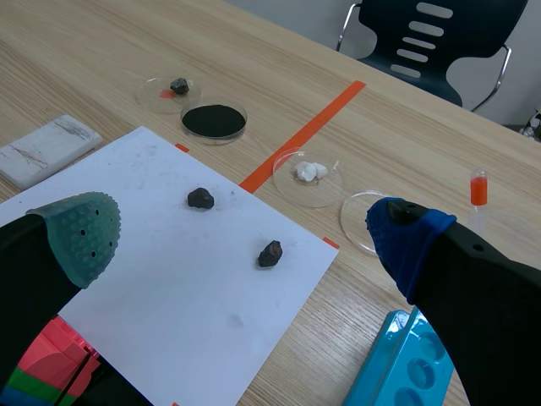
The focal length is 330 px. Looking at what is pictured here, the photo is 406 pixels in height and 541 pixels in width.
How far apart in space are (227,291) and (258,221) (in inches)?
3.41

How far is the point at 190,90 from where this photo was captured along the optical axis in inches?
19.26

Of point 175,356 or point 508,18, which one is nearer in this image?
point 175,356

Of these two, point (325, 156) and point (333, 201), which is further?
point (325, 156)

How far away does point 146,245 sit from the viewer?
0.327 meters

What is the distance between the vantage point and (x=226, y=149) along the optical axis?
42.5cm

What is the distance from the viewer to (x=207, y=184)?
1.263 ft

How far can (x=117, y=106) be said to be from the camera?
447 millimetres

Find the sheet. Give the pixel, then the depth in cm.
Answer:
(161,271), 31.2 cm

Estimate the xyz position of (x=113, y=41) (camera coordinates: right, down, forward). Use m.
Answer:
(-0.270, -0.265, 0.543)

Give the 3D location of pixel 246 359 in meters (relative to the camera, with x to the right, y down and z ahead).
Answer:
(-0.025, 0.132, 0.276)

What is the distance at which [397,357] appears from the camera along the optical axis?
0.879 feet

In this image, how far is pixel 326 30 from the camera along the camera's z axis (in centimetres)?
124.4

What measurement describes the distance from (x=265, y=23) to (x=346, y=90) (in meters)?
0.245

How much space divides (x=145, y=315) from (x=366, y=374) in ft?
0.632

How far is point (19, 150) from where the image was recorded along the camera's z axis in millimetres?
362

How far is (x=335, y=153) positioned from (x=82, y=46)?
0.436 metres

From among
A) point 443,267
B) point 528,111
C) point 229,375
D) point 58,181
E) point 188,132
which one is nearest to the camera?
point 443,267
